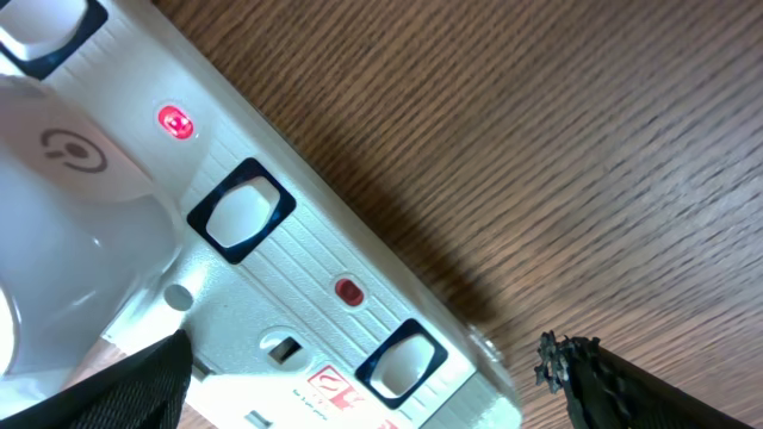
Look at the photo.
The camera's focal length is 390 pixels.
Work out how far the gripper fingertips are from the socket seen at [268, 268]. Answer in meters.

About 0.034 m.

